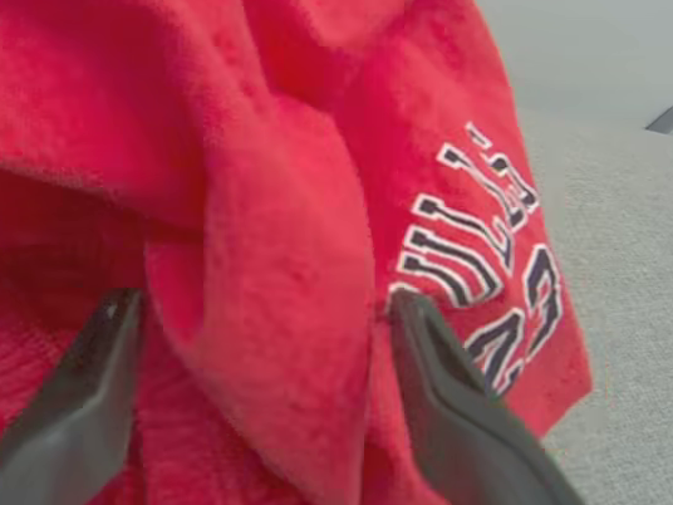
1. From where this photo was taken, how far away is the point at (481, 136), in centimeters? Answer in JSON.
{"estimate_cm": 13.2}
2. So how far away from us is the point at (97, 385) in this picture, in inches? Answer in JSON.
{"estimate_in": 3.2}
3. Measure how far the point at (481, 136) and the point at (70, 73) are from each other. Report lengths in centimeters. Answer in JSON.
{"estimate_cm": 8.3}
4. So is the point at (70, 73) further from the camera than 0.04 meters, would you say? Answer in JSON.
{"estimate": true}
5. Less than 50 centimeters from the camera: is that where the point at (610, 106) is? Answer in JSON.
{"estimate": false}
